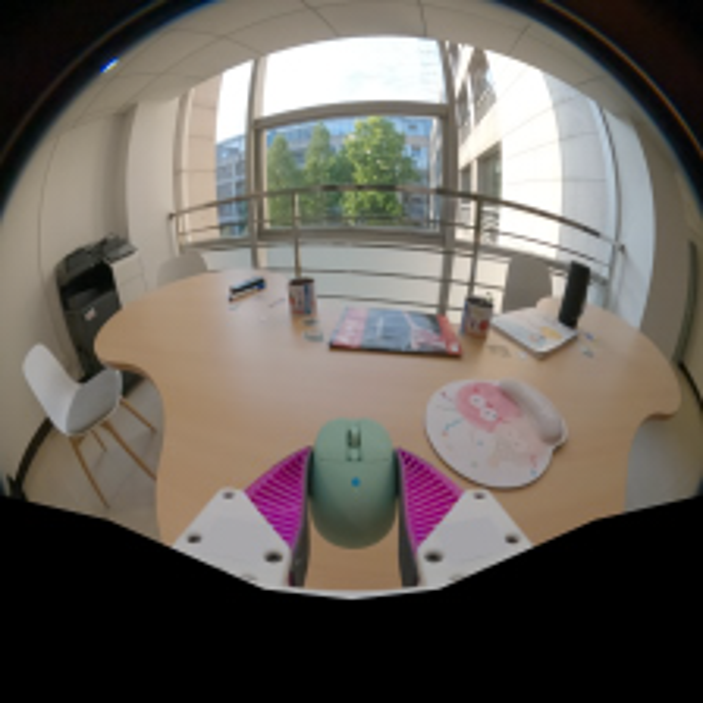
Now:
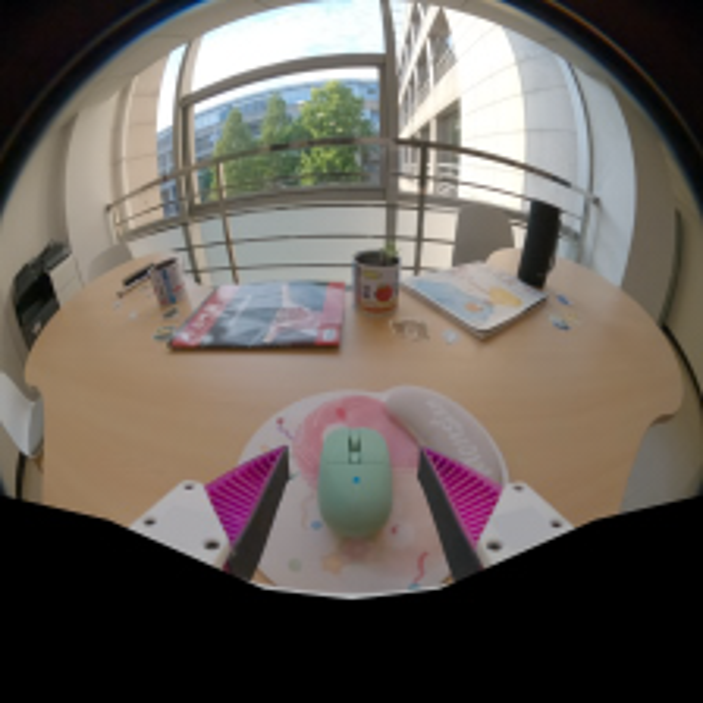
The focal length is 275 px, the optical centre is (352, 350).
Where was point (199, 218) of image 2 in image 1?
[267, 242]
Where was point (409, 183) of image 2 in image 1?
[465, 232]
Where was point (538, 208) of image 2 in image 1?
[574, 269]
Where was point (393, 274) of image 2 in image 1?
[488, 314]
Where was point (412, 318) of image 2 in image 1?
[498, 343]
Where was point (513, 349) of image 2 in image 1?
[558, 365]
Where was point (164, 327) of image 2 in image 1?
[312, 331]
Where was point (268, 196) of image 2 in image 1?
[338, 231]
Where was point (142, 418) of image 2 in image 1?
[327, 392]
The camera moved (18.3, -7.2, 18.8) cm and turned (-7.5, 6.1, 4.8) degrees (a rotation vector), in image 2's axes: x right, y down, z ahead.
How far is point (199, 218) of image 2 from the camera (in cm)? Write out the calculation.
Match in image 1: (267, 242)
Lens distortion: too large to triangulate
Estimated depth ≈ 168.9 cm
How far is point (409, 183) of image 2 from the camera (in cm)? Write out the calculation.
Match in image 1: (465, 232)
Lens distortion: too large to triangulate
Estimated depth ≈ 148.0 cm
